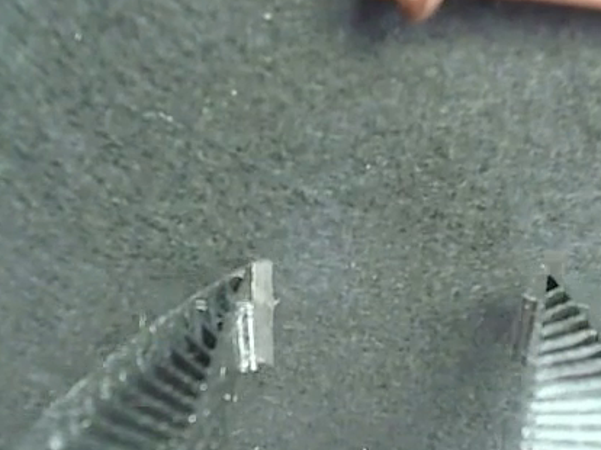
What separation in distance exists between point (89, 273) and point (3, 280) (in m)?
0.015

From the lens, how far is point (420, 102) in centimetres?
11.2

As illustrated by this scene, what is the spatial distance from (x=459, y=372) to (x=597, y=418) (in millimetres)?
42

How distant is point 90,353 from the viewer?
4.93 inches

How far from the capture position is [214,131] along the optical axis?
0.113m

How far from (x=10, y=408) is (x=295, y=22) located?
89mm

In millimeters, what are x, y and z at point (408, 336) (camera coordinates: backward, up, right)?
(-126, -21, 21)

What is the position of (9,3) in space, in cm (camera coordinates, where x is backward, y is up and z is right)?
(-10.7, 3.5, -4.6)

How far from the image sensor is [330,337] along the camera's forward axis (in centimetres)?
12.5

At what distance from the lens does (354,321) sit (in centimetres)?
12.5

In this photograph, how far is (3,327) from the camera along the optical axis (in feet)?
0.404

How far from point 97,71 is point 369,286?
61 millimetres

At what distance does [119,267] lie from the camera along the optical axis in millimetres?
120

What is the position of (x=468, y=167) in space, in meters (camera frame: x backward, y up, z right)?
(-0.116, 0.010, 0.030)

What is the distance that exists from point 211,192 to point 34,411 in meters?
0.055

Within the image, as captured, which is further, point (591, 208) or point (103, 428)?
point (591, 208)

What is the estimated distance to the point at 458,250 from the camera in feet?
0.396

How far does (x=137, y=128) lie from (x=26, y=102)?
0.059ft

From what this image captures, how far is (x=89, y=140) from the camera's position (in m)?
0.113

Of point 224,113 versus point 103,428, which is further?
point 224,113

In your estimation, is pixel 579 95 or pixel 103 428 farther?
pixel 579 95
